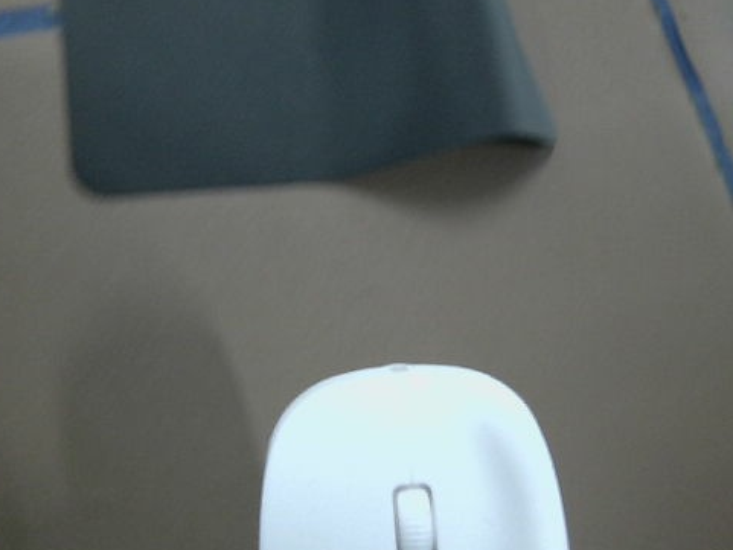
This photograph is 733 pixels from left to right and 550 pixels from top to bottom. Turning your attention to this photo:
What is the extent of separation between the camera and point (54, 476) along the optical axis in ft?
0.719

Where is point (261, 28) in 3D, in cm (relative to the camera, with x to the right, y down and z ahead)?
(-4.1, -9.6, 28.0)

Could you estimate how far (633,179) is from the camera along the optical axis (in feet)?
1.023

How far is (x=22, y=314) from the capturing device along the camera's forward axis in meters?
0.230

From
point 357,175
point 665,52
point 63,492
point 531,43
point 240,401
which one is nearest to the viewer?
point 63,492

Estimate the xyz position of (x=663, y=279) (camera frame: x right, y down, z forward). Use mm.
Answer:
(126, 2, 301)

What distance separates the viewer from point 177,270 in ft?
0.812

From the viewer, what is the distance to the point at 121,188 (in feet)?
0.821

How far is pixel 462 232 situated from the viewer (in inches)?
11.08

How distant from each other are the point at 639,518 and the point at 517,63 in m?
0.190

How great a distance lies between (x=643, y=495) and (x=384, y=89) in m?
0.188

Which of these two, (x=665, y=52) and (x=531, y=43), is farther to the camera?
(x=665, y=52)

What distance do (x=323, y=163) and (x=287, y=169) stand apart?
0.014 m

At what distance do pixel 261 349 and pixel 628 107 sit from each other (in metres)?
0.201

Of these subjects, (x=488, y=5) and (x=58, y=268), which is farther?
(x=488, y=5)

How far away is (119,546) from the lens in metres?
0.218

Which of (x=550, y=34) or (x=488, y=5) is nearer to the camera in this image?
(x=488, y=5)

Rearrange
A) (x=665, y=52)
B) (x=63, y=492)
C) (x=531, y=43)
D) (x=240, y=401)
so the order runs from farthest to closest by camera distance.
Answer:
(x=665, y=52)
(x=531, y=43)
(x=240, y=401)
(x=63, y=492)

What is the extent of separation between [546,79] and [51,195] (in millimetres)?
208

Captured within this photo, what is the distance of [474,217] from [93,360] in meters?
0.152

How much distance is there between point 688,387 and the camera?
11.38 inches

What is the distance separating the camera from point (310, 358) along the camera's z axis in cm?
25.1

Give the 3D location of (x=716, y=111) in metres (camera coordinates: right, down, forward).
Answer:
(0.166, -0.077, 0.336)
